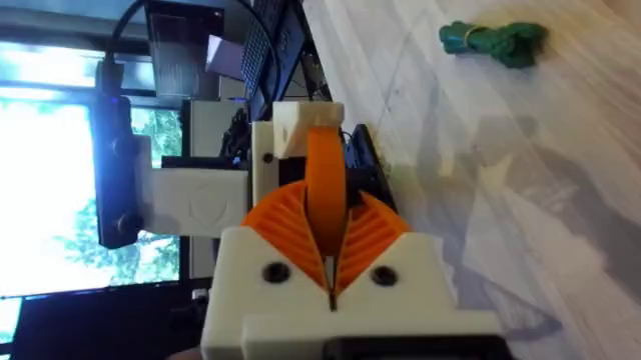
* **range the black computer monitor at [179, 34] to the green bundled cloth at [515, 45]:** 1.92 meters
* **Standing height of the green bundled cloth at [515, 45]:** 0.03 meters
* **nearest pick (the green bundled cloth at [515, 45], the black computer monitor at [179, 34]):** The green bundled cloth
